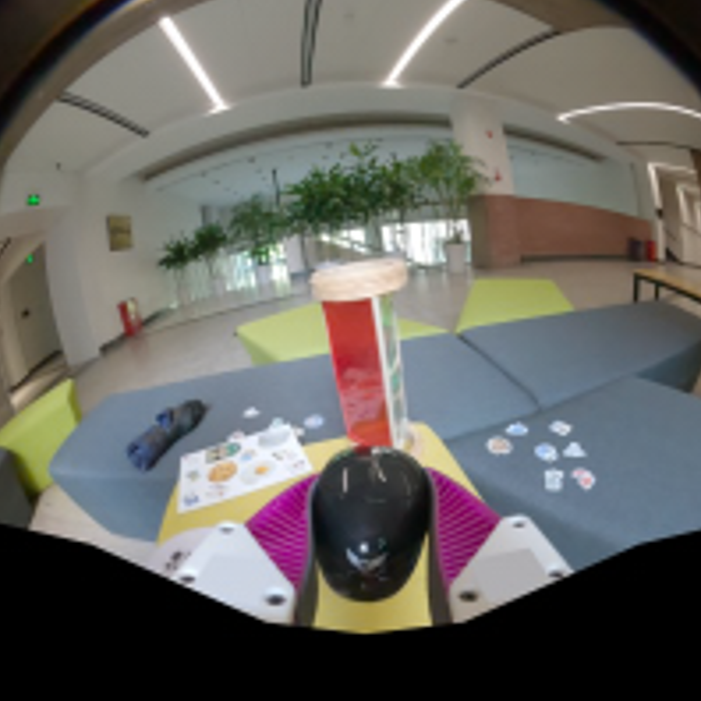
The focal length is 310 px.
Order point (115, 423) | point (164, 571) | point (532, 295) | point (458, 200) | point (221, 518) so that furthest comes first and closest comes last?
1. point (458, 200)
2. point (532, 295)
3. point (115, 423)
4. point (221, 518)
5. point (164, 571)

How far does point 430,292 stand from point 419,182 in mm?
1641

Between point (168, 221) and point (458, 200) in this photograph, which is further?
point (168, 221)

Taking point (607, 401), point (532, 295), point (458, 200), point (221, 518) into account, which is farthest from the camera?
point (458, 200)

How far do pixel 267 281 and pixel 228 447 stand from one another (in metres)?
5.575

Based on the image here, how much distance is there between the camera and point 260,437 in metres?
0.496

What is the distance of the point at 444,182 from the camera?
361.8cm

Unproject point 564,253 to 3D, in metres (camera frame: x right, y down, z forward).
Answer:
(3.873, -1.798, 4.438)

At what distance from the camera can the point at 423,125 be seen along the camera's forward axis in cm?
463.2

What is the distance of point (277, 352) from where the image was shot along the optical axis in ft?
3.253

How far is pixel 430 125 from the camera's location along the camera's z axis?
15.176 ft

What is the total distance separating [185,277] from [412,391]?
245.92 inches

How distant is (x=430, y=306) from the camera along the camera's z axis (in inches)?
109.16

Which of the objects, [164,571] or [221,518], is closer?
[164,571]

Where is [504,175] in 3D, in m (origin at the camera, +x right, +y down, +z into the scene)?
(2.316, -2.700, 3.741)

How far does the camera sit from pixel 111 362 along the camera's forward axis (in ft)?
9.747

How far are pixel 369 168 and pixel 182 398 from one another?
12.763ft

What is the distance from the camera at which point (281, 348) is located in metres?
1.021

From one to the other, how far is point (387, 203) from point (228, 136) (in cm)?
313.5

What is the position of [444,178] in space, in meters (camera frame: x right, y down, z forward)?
(1.234, -2.319, 3.573)

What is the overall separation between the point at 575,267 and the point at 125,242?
300.34 inches

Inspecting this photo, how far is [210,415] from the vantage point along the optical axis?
67.3 centimetres

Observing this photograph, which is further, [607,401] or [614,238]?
[614,238]
